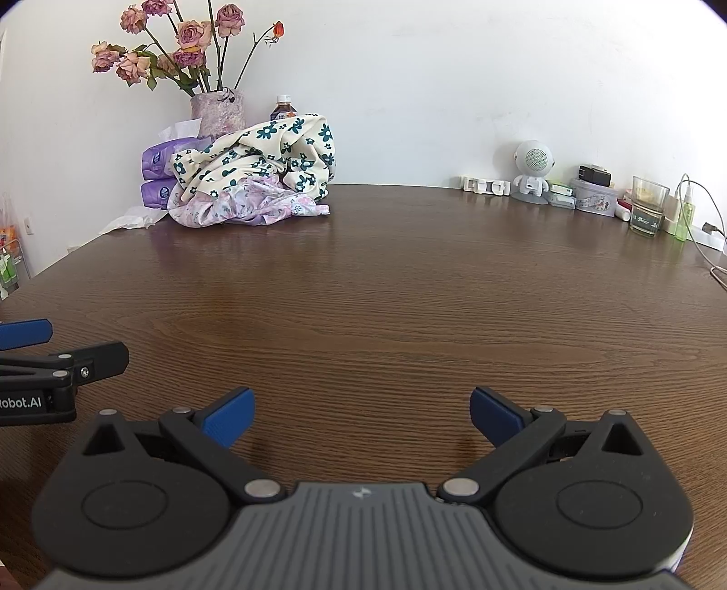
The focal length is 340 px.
1. Point (379, 42) from point (413, 196), distance (inches)?
About 14.5 inches.
2. How distant is point (189, 346) from point (414, 253) (inches)?
About 9.5 inches.
3. Along the viewing direction, how far away is point (284, 59) (inches)?
About 23.7 inches.
4. Identify the one closer to the camera: point (380, 372) or point (414, 253).
Point (380, 372).
5. Q: distance between point (380, 372) and point (284, 59) (inches)?
About 29.4 inches.
6. How much distance separates the camera from point (189, 346) (inches)?
About 8.5 inches.
7. Could you estimate how far point (413, 196) is from the camera (inches)?
About 23.6 inches.
